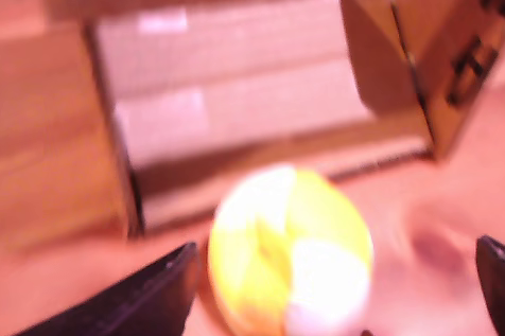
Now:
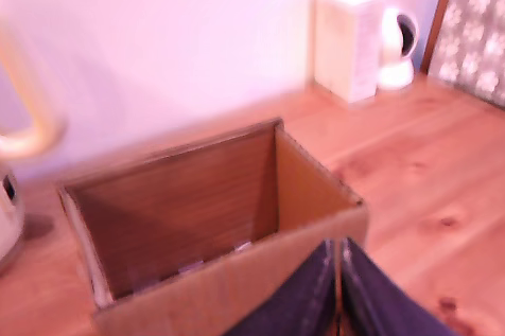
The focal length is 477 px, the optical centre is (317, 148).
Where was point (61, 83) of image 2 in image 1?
out of view
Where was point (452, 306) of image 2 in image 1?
out of view
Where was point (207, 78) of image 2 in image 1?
out of view
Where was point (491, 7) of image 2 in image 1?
out of view
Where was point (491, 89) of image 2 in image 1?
out of view
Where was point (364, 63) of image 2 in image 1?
out of view
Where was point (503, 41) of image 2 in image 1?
out of view
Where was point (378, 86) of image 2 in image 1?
out of view
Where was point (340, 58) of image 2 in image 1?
out of view
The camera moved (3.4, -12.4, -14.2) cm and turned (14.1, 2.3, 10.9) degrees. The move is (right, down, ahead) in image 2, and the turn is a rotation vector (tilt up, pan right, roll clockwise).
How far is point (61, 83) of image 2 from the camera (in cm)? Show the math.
In image 1: out of view, so can't triangulate
Depth by eye ~ 53.5 cm
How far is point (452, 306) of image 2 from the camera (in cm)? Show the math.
In image 1: out of view, so can't triangulate
Depth by eye ~ 43.0 cm
